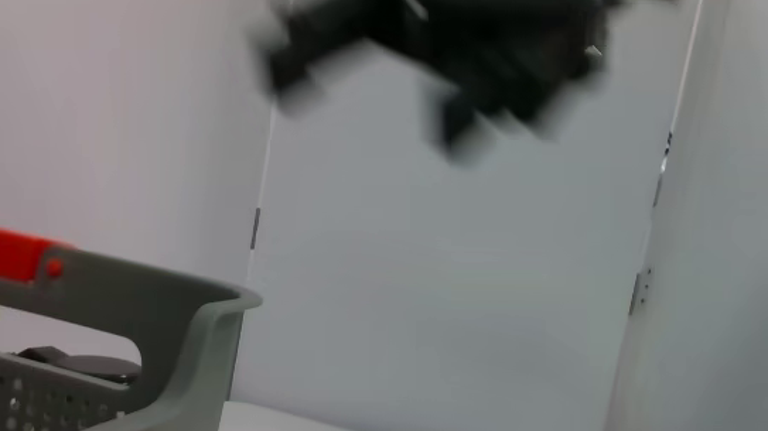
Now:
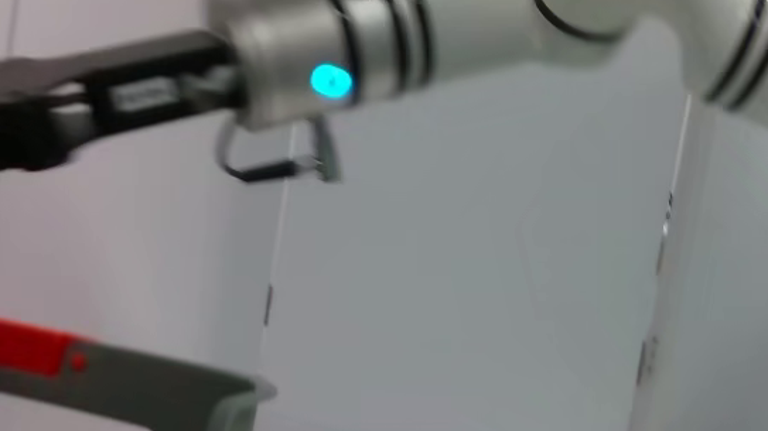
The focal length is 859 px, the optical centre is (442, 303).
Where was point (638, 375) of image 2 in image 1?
[630, 306]
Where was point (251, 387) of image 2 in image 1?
[235, 297]
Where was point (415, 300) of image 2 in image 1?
[405, 225]
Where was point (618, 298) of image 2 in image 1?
[613, 228]
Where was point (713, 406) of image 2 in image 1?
[703, 340]
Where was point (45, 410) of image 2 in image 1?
[25, 323]
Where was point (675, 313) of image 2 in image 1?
[670, 244]
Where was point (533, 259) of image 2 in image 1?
[528, 186]
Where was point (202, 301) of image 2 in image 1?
[187, 219]
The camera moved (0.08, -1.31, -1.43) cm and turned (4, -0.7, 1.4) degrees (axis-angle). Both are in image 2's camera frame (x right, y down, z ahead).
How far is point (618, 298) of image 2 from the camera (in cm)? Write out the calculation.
Match in image 1: (613, 228)
Lens distortion: small
Without the rotation = (613, 228) rotated by (-4, 0.7, -1.4) degrees = (622, 284)
Disparity in y = 284 - 298 = -14 px
Pixels from centre = 284 - 303 = -19 px
Depth = (focal length * move down - pixels from centre * move ahead) / disparity = (859 * (-1.31) - (-19) * (-1.43)) / (-14) = (-1125.29 - 27.17) / (-14) = -1152.46 / (-14) = 82.3 cm
